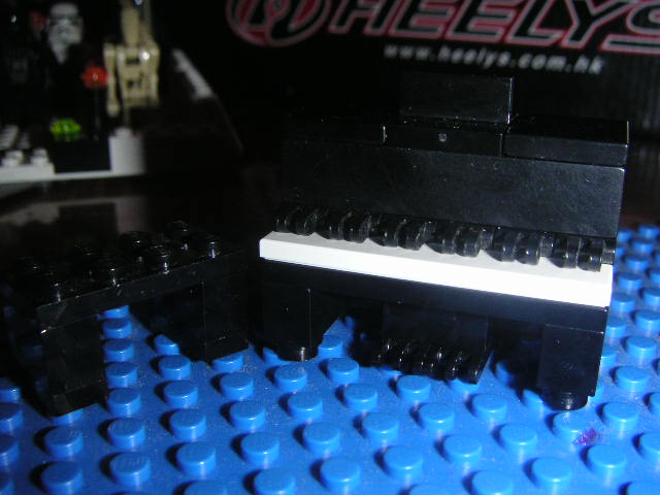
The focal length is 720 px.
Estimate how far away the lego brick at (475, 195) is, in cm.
10.5
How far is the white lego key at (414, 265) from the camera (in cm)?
10.1
